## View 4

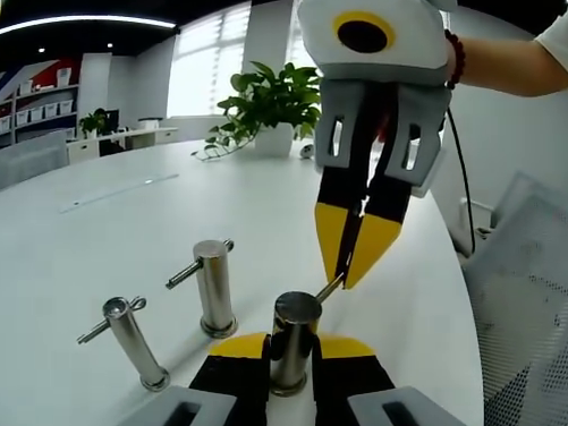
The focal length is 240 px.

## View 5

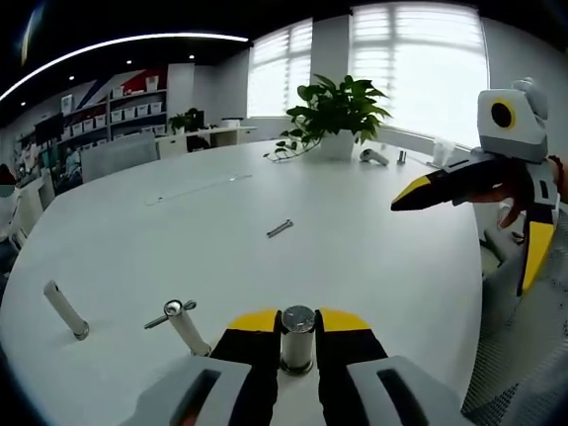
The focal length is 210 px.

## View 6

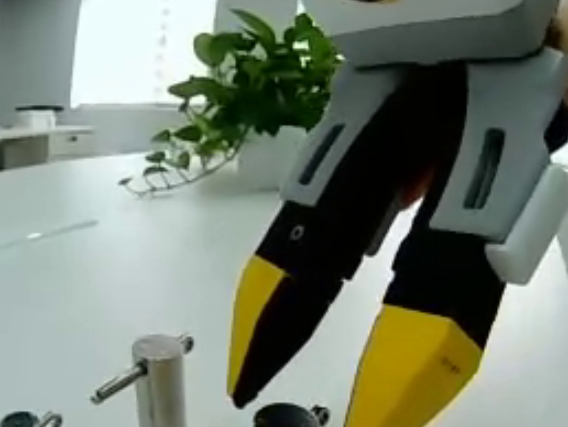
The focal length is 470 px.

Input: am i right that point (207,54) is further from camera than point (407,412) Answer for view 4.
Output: yep
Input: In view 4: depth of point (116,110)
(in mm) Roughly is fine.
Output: I'd say 2654 millimetres.
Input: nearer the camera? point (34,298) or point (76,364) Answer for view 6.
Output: Looks like point (76,364).
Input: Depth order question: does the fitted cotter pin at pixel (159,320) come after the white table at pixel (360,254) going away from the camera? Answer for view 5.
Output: nope
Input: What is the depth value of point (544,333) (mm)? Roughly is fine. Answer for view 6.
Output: Depth: 370 millimetres.
